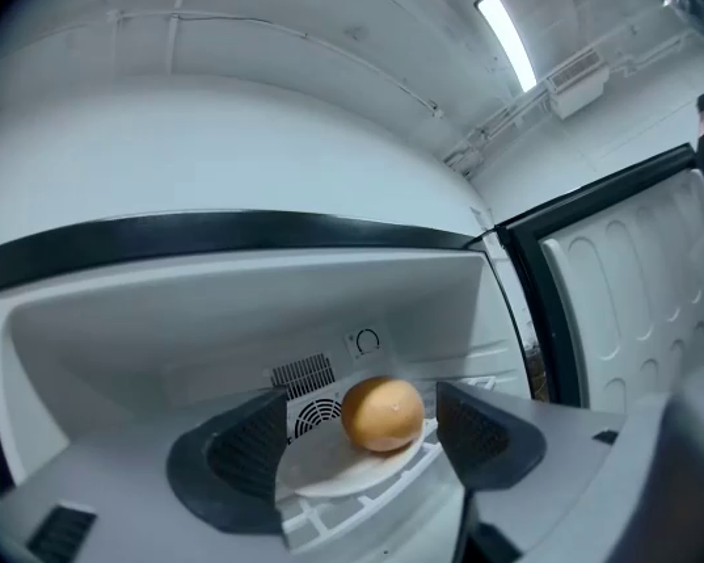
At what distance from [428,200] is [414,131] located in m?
1.218

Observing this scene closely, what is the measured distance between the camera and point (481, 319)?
0.771ft

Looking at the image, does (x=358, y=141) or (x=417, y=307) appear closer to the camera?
(x=417, y=307)

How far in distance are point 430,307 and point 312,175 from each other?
1117 millimetres

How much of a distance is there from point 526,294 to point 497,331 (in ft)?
0.203

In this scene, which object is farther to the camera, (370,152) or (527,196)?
(527,196)

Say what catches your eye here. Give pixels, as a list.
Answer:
- white plate (337, 471)
- food (382, 412)

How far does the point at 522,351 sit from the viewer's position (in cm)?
19.7

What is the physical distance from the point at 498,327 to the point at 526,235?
0.399ft

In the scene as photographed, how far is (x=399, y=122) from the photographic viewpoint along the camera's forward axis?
1.991m

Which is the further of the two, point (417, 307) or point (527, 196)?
point (527, 196)

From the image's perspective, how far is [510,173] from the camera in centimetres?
249.6

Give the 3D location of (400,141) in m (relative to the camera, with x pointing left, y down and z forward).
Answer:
(-0.566, -1.711, 2.072)

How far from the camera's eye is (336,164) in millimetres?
1250

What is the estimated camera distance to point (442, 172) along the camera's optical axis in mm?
2388

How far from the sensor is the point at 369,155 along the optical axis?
1521 mm

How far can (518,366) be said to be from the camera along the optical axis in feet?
0.643

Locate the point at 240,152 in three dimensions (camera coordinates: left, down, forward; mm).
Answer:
(606, -691, 891)
